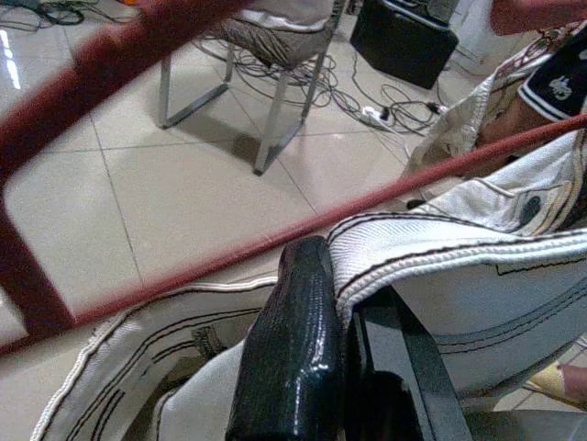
Distance of the spot at (298,204) from the lens?
around 1.194 m
Distance between the spot at (283,62) and the spot at (420,338) please
around 0.999 m
farther from camera: the spot at (263,179) or the spot at (283,62)?
the spot at (263,179)
i need the depth for the spot at (259,54)
around 0.972 m
